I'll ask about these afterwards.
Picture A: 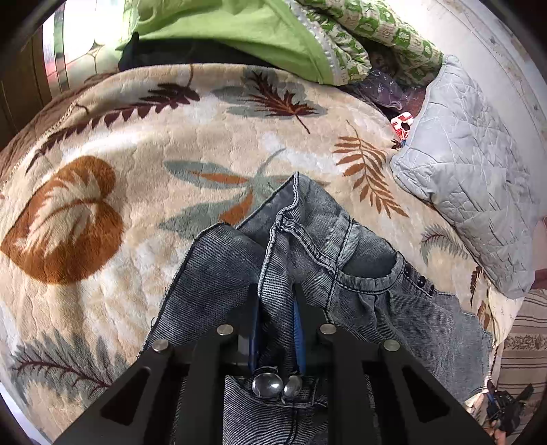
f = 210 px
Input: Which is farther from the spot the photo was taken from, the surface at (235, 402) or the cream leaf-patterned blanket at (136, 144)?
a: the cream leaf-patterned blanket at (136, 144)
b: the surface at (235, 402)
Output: a
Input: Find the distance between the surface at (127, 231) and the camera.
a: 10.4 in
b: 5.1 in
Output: b
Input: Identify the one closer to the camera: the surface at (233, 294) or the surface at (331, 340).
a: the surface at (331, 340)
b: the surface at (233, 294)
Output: a
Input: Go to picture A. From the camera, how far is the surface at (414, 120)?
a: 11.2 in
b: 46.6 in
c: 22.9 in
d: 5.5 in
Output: a
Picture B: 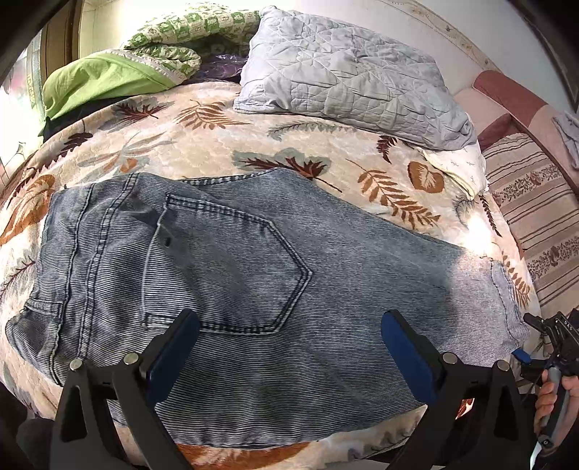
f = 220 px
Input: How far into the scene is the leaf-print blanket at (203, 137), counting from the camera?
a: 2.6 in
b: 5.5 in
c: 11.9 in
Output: c
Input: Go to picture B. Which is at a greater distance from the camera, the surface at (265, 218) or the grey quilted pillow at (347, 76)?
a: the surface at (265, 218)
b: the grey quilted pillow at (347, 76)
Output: b
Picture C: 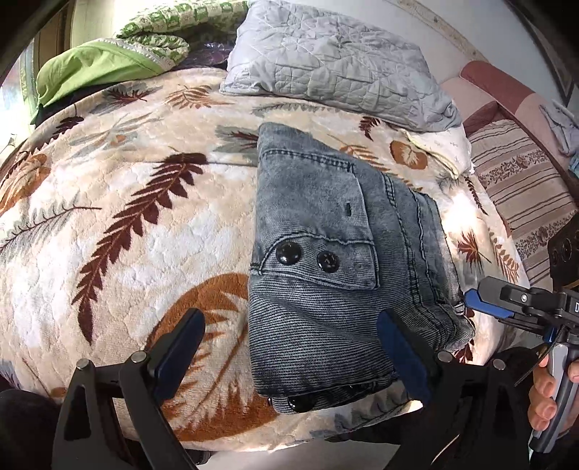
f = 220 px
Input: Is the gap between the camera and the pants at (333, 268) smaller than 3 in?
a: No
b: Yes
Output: a
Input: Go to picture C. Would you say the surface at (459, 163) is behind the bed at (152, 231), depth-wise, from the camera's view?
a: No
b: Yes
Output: b
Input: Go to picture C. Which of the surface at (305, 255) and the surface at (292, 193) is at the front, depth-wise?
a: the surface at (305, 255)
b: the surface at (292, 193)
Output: a
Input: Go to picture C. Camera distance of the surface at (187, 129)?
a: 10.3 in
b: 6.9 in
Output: a
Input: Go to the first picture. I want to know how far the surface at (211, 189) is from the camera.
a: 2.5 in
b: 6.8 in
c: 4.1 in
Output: b
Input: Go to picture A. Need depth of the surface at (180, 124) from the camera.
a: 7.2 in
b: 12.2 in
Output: a
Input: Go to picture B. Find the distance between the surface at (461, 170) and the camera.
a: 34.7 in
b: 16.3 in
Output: b
